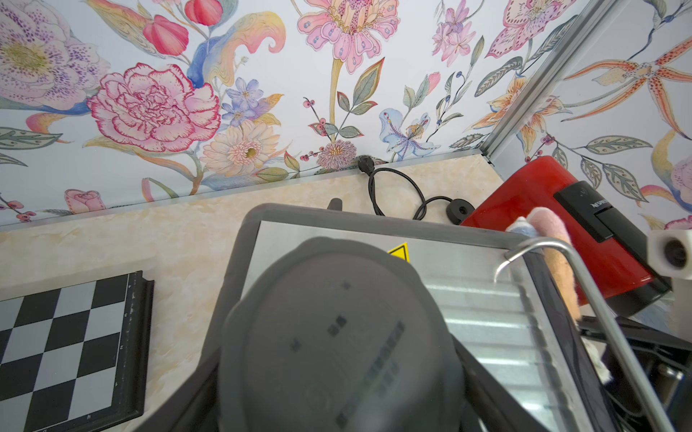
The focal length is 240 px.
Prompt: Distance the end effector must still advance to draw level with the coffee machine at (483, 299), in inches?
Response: 1.5

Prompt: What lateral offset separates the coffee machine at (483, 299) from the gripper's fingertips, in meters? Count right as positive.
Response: 0.079

